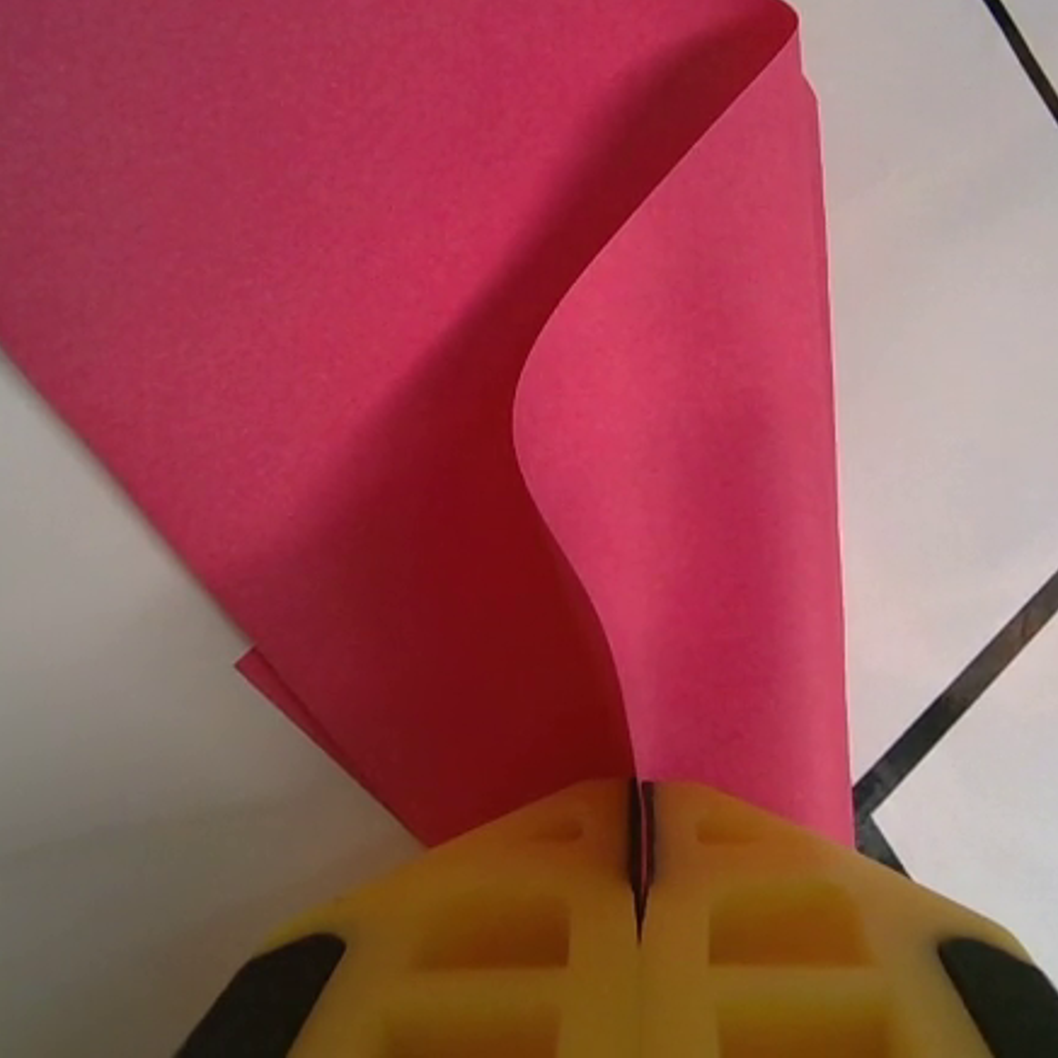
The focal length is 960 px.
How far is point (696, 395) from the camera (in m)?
0.106
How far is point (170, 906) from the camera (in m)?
0.080
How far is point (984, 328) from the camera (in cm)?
13.4
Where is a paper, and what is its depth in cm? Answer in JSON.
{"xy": [342, 260], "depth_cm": 9.6}
